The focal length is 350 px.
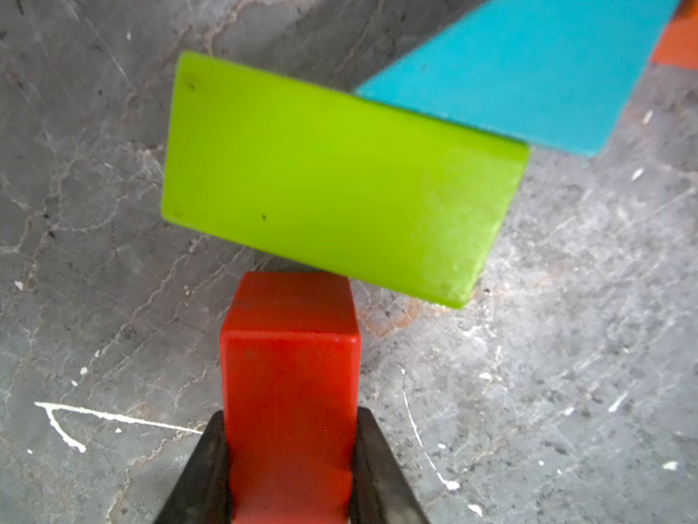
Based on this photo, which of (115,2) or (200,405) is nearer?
(115,2)

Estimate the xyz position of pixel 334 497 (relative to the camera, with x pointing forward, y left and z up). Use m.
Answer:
(0.088, 0.004, -0.053)

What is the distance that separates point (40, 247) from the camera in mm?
95

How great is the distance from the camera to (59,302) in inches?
4.00

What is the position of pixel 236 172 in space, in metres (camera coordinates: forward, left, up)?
(0.059, 0.020, 0.015)

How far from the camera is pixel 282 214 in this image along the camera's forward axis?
6.2 cm

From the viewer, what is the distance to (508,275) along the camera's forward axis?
0.326 feet

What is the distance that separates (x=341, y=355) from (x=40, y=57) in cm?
10.3

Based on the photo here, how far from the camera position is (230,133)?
5.7cm

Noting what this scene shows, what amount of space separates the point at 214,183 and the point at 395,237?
0.034m

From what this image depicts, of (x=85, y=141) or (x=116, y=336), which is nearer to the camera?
(x=85, y=141)

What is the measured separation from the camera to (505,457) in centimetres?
12.0

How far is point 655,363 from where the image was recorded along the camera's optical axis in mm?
108

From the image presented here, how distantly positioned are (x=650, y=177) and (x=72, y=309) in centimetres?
16.1

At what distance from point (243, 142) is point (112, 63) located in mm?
54

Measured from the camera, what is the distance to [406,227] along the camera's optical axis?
0.063 meters

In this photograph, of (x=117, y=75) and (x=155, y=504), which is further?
(x=155, y=504)

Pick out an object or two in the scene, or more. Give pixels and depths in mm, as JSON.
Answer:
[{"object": "red block", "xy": [290, 338], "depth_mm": 72}, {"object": "green block", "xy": [333, 175], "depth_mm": 60}, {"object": "teal triangle", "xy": [551, 56], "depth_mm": 55}]
